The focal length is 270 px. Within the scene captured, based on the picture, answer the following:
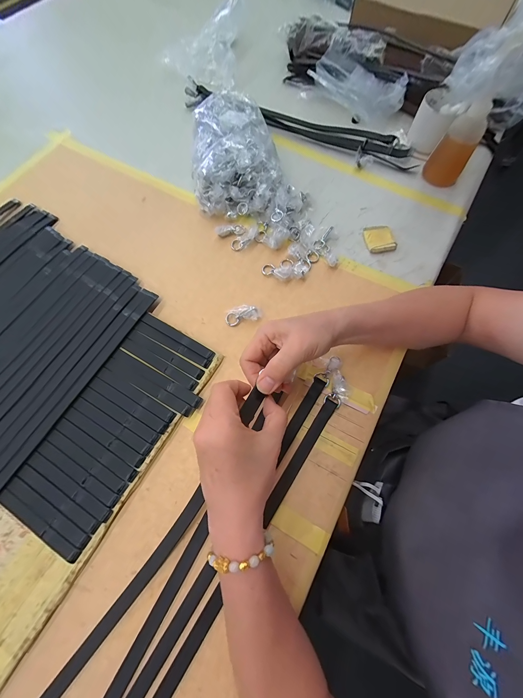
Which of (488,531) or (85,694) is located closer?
(488,531)

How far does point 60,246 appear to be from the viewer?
45.2 cm

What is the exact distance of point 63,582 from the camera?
29.4 cm

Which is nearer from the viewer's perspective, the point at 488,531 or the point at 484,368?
the point at 488,531

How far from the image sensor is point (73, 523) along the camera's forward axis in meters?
0.31

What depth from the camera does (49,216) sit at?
1.582 ft

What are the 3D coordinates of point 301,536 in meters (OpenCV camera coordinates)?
(0.046, 0.217, 0.308)

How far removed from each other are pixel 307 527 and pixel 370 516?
10.5cm

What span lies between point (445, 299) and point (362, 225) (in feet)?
0.72

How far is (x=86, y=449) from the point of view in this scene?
34.0 cm

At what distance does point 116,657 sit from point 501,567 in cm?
36.4

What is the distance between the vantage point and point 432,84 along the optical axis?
0.55 metres

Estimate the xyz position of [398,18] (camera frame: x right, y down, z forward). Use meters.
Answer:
(0.319, -0.769, 0.617)

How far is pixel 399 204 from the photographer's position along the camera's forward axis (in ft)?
1.66

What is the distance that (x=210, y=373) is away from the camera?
1.245 ft

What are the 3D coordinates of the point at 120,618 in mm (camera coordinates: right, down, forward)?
(-151, 288, 284)

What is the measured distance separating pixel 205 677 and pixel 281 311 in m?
0.43

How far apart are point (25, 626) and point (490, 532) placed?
1.515 feet

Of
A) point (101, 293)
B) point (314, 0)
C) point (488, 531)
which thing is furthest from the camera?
point (314, 0)

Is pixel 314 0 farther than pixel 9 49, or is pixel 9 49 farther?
pixel 314 0

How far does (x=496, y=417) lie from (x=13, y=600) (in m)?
0.54

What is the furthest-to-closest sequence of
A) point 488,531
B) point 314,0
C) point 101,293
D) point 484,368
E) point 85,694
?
point 314,0 → point 484,368 → point 101,293 → point 85,694 → point 488,531

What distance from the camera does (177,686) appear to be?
26.7 centimetres
